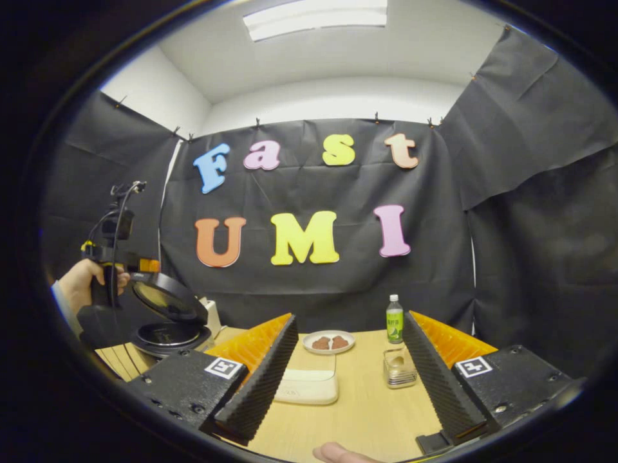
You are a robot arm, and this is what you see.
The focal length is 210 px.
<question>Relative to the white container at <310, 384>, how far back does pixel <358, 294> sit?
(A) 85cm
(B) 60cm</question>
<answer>(B) 60cm</answer>
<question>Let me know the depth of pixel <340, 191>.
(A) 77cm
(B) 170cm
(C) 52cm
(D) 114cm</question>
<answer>(D) 114cm</answer>
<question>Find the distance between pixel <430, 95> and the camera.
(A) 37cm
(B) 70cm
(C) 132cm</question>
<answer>(C) 132cm</answer>
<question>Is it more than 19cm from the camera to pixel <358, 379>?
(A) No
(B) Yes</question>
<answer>(B) Yes</answer>
